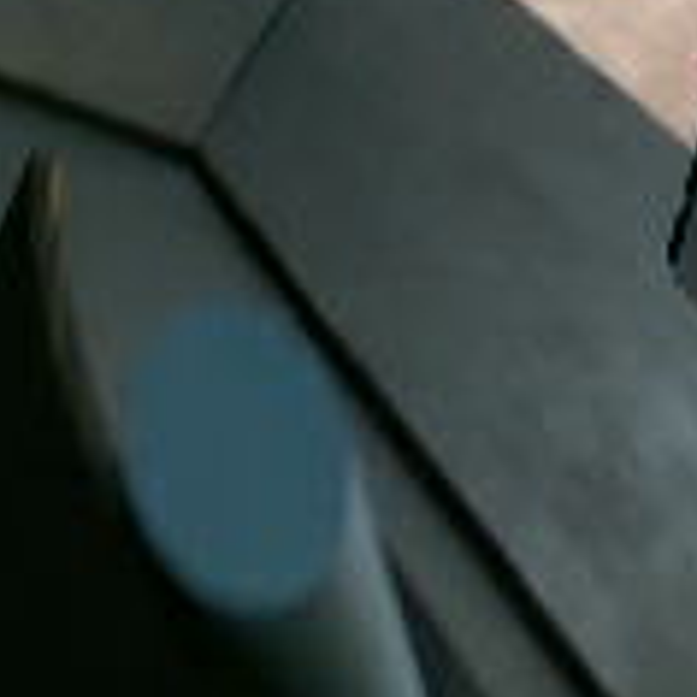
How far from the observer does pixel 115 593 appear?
0.476 feet

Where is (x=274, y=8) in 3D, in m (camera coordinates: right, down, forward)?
(-0.042, -0.145, 0.519)

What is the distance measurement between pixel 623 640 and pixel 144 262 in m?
0.21

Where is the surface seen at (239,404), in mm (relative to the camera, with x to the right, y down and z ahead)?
(-16, 6, 140)

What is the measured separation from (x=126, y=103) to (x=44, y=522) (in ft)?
1.00

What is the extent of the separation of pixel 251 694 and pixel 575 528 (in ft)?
0.80

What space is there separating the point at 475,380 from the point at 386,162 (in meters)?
0.11

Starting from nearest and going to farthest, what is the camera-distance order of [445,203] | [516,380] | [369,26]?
[516,380] < [445,203] < [369,26]

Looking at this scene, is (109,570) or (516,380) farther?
(516,380)

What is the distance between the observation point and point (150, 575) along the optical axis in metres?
0.14

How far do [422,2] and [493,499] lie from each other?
24.7 cm

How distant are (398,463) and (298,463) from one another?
25.2 cm

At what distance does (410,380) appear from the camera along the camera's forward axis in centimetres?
39.5

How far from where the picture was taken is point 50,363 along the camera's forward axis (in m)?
0.16

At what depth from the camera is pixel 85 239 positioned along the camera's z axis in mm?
353

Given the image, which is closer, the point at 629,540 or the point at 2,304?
the point at 2,304

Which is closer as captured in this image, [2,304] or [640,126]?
[2,304]

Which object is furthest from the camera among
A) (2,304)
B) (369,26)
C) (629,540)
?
(369,26)

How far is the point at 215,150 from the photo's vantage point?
47.1cm

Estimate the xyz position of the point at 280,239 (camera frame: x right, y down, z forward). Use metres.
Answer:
(-0.031, -0.039, 0.439)

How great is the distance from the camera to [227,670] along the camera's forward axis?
0.14 metres

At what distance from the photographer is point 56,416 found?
0.514 feet

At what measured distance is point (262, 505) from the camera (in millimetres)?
133
